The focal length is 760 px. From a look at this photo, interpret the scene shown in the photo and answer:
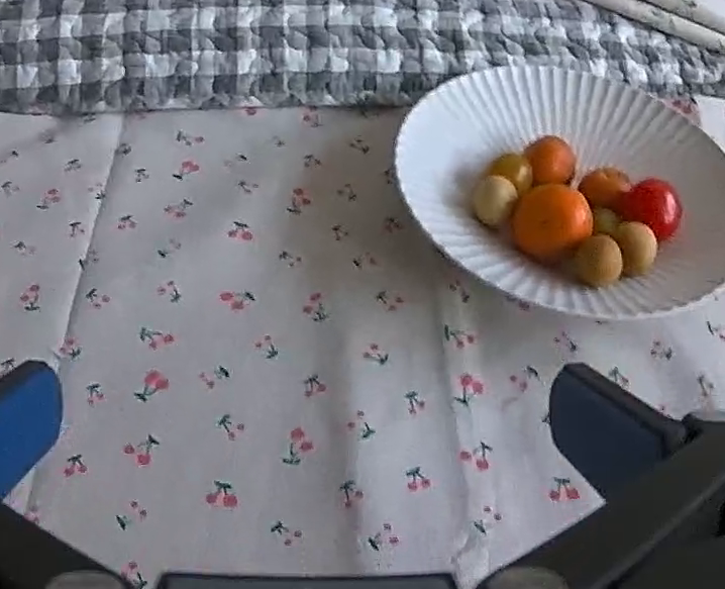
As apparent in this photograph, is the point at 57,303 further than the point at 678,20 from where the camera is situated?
No

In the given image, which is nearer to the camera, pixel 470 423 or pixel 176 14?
pixel 470 423

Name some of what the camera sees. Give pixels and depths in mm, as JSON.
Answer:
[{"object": "cherry-print cloth", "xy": [266, 301], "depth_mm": 391}, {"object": "red tomato", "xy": [650, 205], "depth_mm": 395}, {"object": "orange mandarin", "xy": [552, 221], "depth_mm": 378}, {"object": "white ribbed bowl", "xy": [699, 160], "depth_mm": 436}]

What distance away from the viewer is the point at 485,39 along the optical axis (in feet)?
1.63

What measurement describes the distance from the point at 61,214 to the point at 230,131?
124mm

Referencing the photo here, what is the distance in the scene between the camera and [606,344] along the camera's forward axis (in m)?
0.38

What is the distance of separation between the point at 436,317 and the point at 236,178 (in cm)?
15.3

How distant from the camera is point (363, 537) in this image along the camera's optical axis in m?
0.31

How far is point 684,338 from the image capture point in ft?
1.27

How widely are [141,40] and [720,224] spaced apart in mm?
387

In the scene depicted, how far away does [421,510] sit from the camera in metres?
0.32

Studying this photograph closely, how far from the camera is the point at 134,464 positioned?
32.4 centimetres

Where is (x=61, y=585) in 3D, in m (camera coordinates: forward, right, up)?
(0.062, -0.027, -0.028)

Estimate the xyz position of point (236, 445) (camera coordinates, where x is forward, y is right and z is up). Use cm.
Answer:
(33.7, -5.6, -7.0)

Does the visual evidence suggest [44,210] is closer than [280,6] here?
Yes

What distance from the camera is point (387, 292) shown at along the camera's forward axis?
0.39m

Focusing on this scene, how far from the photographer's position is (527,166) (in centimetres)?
41.8

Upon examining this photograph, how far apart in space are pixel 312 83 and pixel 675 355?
0.934ft
